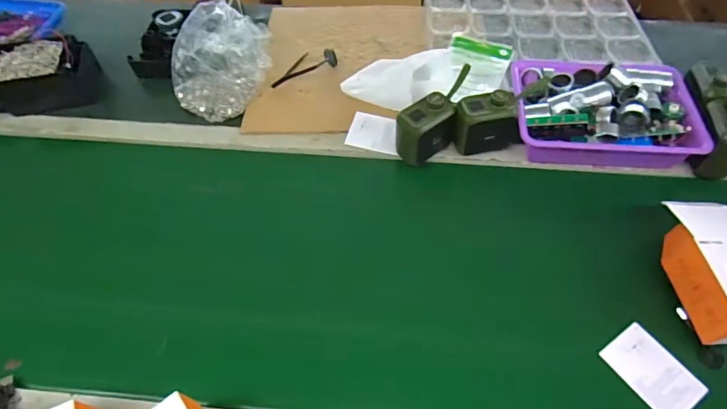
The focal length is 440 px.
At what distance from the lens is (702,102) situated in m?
0.638

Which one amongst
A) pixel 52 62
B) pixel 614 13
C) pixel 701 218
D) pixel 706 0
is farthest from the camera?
pixel 706 0

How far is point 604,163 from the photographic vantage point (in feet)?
2.240

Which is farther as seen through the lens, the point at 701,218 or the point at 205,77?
the point at 205,77

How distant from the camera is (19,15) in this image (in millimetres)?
966

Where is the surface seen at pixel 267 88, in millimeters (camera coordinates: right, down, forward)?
(-172, -211, 818)

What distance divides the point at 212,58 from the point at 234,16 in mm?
87

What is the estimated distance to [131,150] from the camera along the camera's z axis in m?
0.833

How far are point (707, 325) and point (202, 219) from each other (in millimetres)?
778

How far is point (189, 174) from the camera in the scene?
80.6cm

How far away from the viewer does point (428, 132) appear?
2.099 ft

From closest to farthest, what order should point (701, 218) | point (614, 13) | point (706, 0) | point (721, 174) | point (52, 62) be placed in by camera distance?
point (701, 218) < point (721, 174) < point (52, 62) < point (614, 13) < point (706, 0)

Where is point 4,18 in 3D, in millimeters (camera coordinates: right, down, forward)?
(-735, -381, 959)

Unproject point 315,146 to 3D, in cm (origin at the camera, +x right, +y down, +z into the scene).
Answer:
(-7.7, -9.5, 73.4)

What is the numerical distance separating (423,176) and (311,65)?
0.317 m

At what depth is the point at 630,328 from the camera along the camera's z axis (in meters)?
0.527

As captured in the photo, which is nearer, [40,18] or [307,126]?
[307,126]

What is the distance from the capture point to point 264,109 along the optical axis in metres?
0.801

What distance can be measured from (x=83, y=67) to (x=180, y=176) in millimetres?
275

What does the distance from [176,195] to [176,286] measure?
17.7 cm

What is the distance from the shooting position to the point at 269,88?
819 millimetres

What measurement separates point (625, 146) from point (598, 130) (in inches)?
1.90
